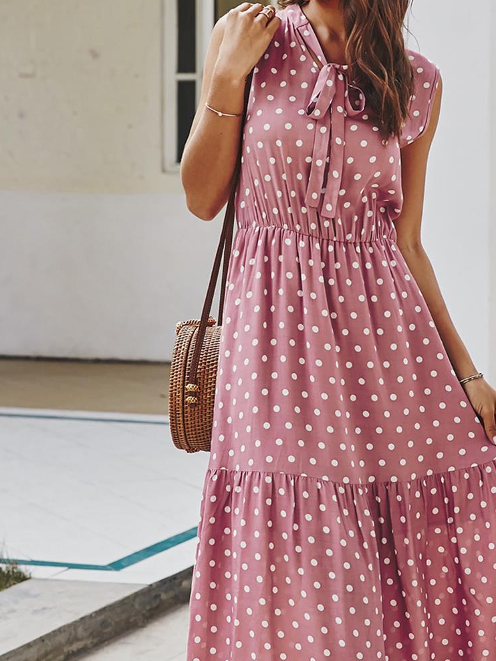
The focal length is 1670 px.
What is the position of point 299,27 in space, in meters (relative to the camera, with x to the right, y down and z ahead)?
(0.08, -0.48, 2.69)

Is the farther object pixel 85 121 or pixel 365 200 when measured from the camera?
pixel 85 121

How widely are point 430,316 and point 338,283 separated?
0.18m

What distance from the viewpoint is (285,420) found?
8.54 feet

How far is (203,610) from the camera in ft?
8.75

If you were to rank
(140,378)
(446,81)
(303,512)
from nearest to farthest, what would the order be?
(303,512) < (446,81) < (140,378)

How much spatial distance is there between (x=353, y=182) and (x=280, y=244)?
154mm

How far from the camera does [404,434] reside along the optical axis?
2.67m

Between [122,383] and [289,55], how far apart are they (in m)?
7.10

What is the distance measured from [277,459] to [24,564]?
268 cm

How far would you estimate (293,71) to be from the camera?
2661 millimetres

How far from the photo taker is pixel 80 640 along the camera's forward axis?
4.45 meters

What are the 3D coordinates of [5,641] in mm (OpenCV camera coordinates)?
(-614, 788, 4217)

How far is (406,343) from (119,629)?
7.18 ft

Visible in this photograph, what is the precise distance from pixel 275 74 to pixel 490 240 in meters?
4.28

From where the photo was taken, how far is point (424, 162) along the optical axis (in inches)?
112

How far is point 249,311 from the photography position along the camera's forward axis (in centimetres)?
266

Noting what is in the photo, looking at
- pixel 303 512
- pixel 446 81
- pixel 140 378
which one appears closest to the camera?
pixel 303 512

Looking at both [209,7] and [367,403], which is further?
[209,7]

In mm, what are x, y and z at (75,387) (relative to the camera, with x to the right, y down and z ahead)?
(-979, 327, 9511)

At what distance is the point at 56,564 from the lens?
515 cm

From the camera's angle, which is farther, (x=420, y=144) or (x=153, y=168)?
(x=153, y=168)

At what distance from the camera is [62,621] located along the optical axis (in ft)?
14.4
